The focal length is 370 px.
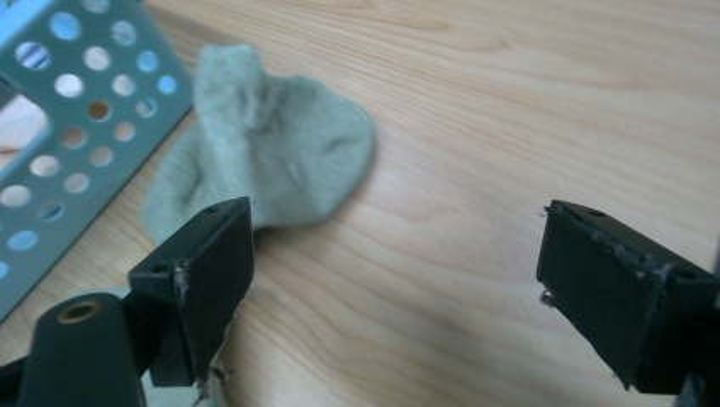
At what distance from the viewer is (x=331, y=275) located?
0.148 metres

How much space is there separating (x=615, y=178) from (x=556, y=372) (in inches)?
3.20

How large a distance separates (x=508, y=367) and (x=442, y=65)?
0.458ft

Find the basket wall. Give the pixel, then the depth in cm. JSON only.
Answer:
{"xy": [77, 128], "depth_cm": 14.9}

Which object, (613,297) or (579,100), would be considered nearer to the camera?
(613,297)

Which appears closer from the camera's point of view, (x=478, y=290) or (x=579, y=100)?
(x=478, y=290)

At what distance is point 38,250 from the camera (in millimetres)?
157

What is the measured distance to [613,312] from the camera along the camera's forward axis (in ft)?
0.232

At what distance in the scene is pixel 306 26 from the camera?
21.0 centimetres

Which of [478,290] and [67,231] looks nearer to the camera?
[478,290]

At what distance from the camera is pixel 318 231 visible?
0.156m

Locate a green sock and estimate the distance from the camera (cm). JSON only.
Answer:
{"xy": [272, 153], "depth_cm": 15.3}

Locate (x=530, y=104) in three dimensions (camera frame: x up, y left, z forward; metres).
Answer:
(0.046, -0.079, 0.169)

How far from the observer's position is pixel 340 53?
0.198 metres

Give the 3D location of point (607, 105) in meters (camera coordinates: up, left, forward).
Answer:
(0.044, -0.111, 0.163)

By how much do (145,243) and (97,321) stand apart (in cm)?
11.9

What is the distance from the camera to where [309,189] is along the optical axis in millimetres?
159

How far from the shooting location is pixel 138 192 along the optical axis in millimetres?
178

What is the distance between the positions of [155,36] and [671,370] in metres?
0.202
